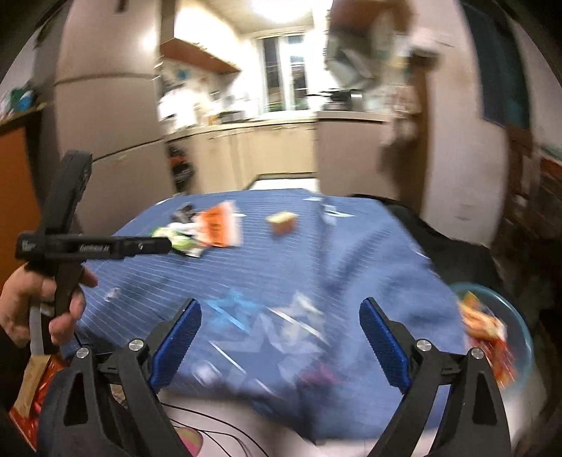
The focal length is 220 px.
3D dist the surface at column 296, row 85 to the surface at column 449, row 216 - 278.0 cm
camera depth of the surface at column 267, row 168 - 281.2 cm
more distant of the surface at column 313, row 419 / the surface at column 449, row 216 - the surface at column 449, row 216
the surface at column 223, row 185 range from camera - 180.9 cm
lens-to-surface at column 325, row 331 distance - 24.1 cm
